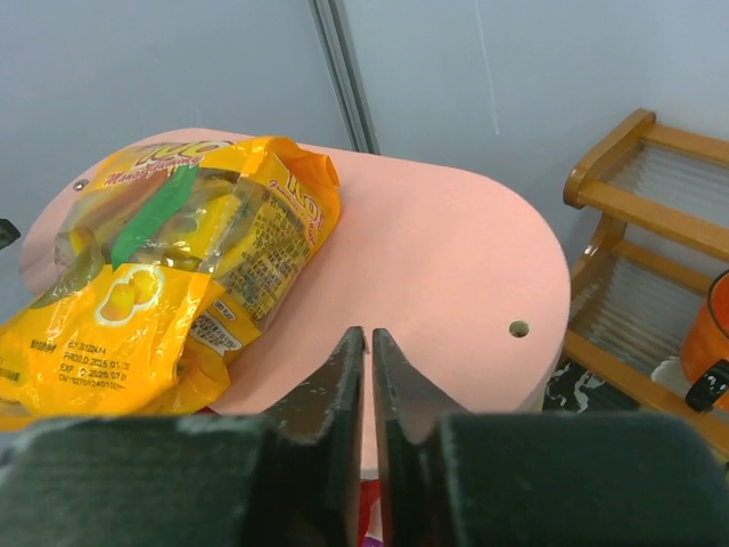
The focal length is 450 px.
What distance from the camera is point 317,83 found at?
0.596 metres

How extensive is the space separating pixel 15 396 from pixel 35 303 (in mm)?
39

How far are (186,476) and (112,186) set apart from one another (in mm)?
223

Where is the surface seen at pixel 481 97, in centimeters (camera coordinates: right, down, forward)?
(11.9, -19.2, 47.2)

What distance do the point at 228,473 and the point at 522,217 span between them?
0.218 meters

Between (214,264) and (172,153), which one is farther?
(172,153)

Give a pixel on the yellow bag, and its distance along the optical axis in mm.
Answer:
(170, 285), 162 mm

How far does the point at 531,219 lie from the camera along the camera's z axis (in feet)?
0.732

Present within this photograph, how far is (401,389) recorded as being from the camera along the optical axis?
0.091 m

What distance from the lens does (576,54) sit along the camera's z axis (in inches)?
14.37

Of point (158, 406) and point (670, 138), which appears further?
point (670, 138)

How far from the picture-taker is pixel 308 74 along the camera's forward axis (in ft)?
1.911

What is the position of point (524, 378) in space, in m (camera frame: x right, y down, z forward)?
(0.061, 0.039, 0.175)

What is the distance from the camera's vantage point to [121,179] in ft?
0.708

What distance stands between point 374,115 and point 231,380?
519 millimetres

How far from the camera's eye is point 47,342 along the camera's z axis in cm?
17.3

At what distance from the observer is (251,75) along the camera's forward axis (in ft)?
1.750

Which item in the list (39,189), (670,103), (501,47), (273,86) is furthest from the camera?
(273,86)
